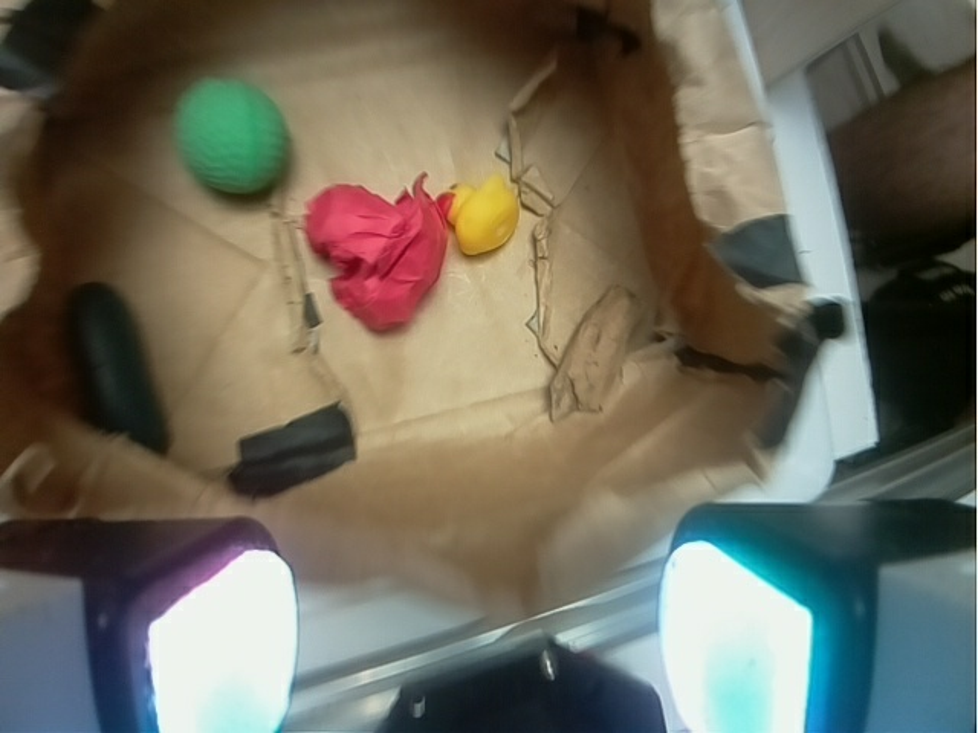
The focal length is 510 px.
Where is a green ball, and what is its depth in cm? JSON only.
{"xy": [231, 136], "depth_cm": 18.5}
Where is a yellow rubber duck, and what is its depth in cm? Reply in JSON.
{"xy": [485, 213], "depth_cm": 21.5}
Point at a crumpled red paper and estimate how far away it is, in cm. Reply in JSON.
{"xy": [375, 252], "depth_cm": 19.2}
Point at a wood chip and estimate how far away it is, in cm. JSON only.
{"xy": [596, 353], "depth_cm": 23.3}
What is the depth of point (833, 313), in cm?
12.6
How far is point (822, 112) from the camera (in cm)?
25.8
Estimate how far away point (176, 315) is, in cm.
20.4
